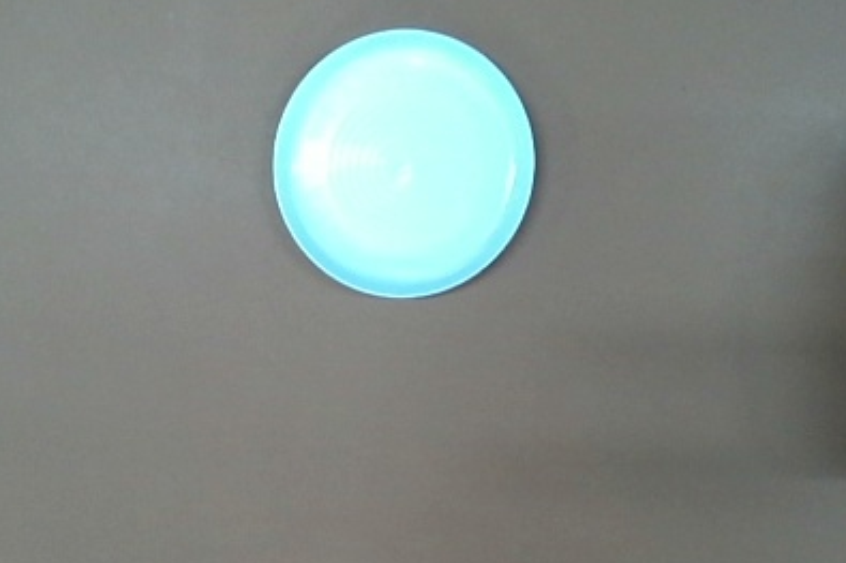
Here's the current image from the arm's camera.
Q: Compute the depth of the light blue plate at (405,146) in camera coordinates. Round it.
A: about 60 cm
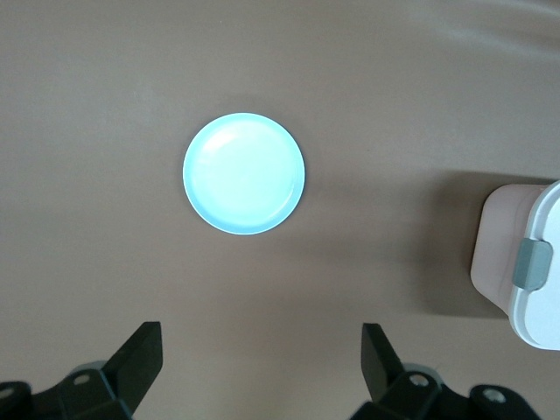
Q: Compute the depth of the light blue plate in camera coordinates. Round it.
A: about 53 cm
